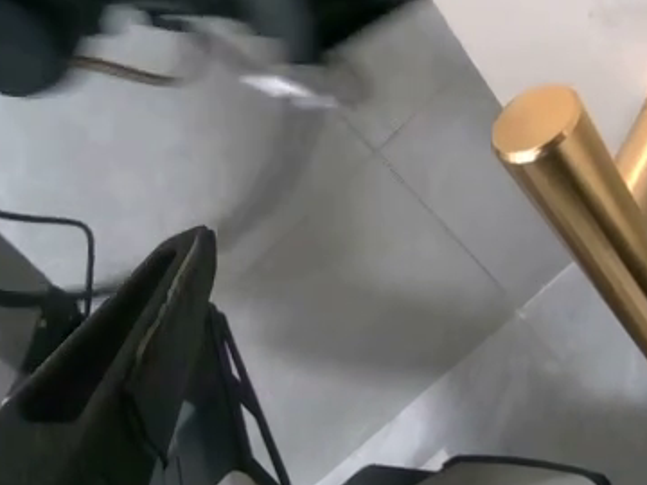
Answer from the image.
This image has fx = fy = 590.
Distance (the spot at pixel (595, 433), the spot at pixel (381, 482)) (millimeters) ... 281
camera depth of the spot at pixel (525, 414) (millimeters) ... 805
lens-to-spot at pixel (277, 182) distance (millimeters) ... 667
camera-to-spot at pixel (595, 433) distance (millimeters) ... 704
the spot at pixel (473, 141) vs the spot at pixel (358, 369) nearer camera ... spot at pixel (473, 141)
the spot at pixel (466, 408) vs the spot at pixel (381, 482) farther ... spot at pixel (466, 408)
